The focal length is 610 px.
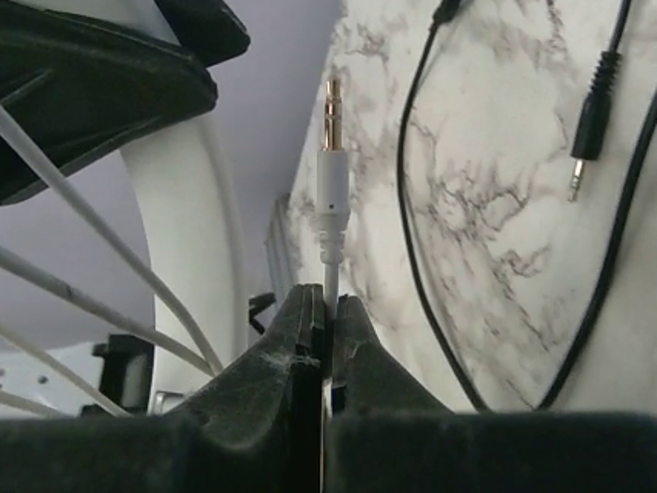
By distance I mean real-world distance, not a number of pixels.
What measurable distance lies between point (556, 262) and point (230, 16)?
13.0cm

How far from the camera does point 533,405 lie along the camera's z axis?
203 mm

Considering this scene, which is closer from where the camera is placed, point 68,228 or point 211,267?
point 211,267

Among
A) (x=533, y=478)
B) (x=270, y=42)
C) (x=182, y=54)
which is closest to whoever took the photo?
(x=533, y=478)

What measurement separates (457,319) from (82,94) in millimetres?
177

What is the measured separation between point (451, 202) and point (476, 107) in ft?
0.149

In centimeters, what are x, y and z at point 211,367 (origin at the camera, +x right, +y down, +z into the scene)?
(-3.7, 3.9, 19.6)

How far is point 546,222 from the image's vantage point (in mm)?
208

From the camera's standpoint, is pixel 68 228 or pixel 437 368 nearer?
pixel 437 368

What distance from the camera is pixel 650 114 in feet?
0.522

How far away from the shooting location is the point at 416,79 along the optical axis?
0.337m

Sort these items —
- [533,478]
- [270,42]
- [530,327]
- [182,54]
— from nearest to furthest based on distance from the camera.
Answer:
[533,478], [182,54], [530,327], [270,42]

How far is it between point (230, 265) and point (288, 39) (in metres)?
0.482

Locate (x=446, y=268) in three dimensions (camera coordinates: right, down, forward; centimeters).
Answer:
(5.5, 1.0, 27.8)

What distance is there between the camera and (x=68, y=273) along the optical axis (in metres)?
0.722

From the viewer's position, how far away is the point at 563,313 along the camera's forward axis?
194mm

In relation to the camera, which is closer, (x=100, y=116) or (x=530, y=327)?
(x=100, y=116)

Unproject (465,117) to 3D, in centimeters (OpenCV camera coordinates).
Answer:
(6.5, -6.1, 28.0)

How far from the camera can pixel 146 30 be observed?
0.143 metres

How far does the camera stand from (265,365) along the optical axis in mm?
98

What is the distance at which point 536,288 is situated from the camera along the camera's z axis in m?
0.210

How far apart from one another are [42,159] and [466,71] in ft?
0.655

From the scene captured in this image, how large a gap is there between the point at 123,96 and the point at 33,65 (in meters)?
0.021
